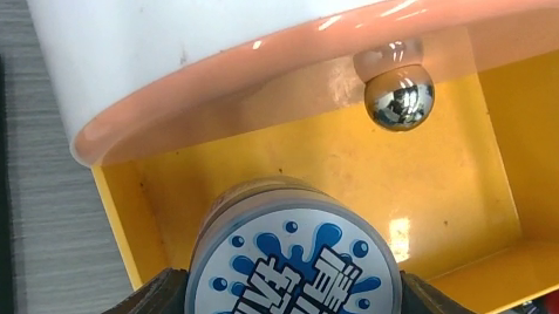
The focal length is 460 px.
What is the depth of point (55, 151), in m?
0.324
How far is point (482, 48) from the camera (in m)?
0.152
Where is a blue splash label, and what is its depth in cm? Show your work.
Position in the image: (293, 313)
Endpoints: (195, 297), (392, 310)
Span in the image = sqrt((392 - 195)^2 + (310 - 297)^2) = 197 px
Actual span ≈ 5.6 cm
Distance = focal length * actual span / span in the image = 460 * 5.6 / 197 = 13.1 cm
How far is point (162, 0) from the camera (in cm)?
10.9
